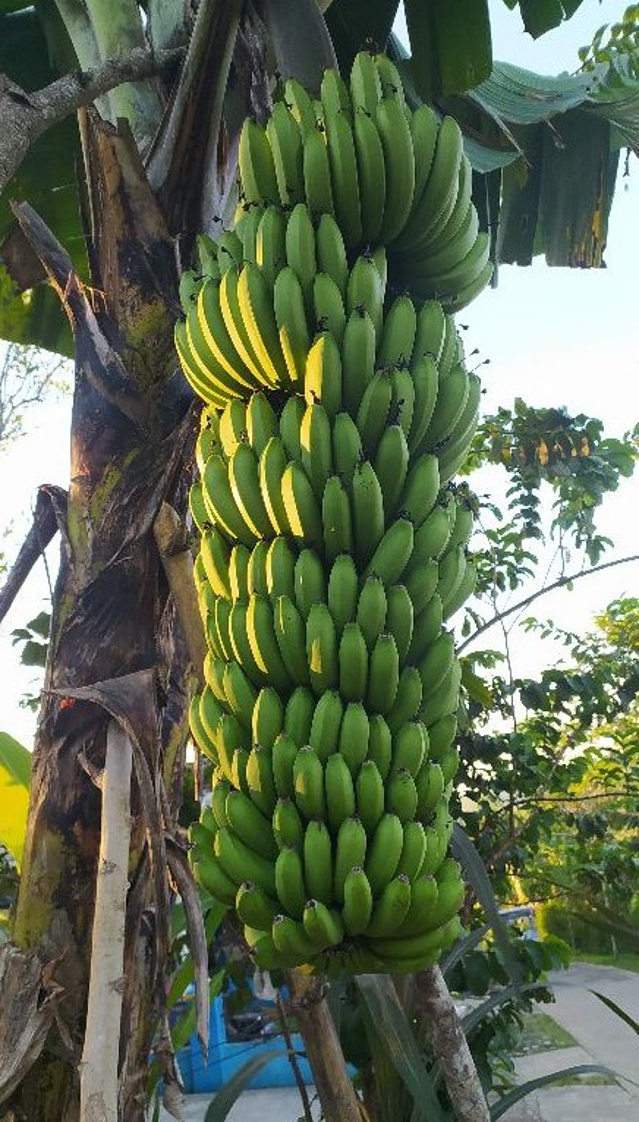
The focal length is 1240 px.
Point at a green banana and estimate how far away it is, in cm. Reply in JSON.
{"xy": [345, 178], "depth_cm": 140.8}
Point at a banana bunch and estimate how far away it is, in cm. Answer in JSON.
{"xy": [330, 539], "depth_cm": 130.7}
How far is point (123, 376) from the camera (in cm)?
153.8
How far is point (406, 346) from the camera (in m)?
1.38
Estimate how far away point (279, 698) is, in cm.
129.9
